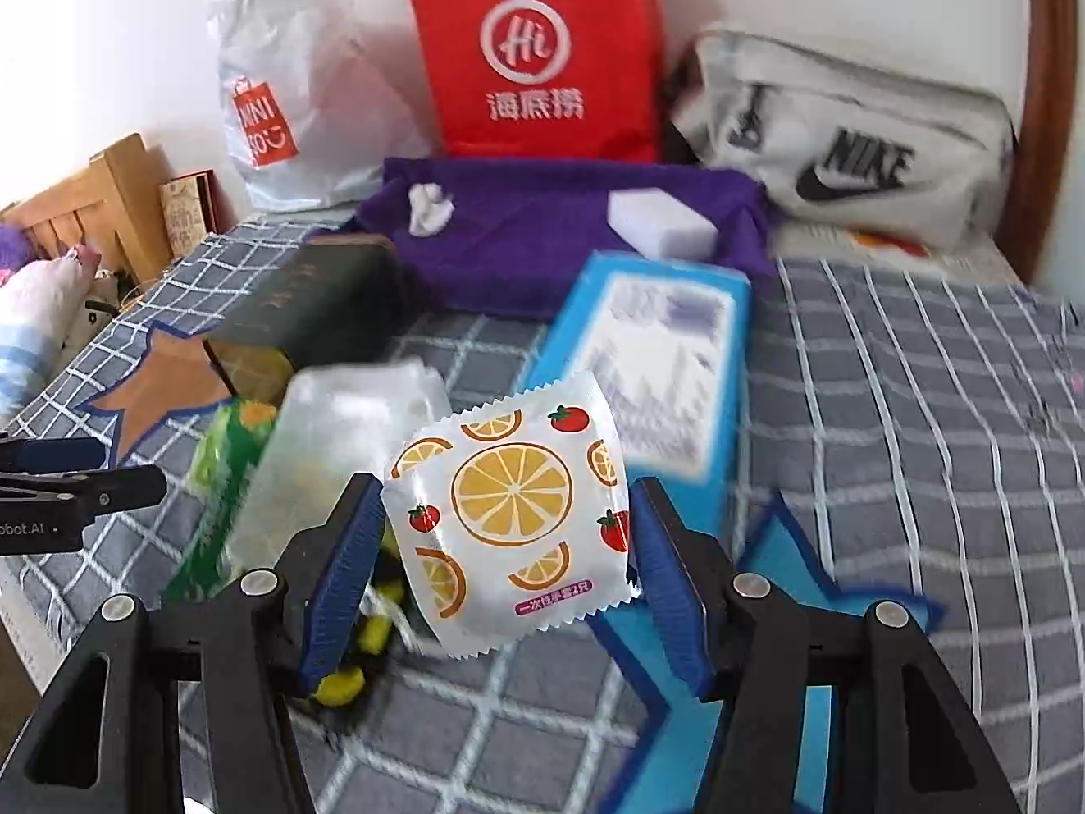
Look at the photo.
Q: Looking at this image, is the orange-print packet near <506, 499> too wide for a gripper whose fingers open to 10 centimeters? Reply YES or NO.
A: NO
Q: Compared to the blue star near <675, 736>, is the orange-print packet near <506, 499> more to the left or to the right in this photo?
A: left
Q: Move the wooden headboard near <106, 206>, not the camera: which way, horizontally, gets it centred in the image?
A: right
Q: In this photo, which way must the red paper bag near <538, 21> travel vertically to reach the blue star near <675, 736>: up or down?
A: down
Q: In image coordinates, must the orange-print packet near <506, 499> move up or down to reach the red paper bag near <538, 21>?
A: up
Q: To reach the orange-print packet near <506, 499> in this image, which way should the wooden headboard near <106, 206> go vertically?
A: down
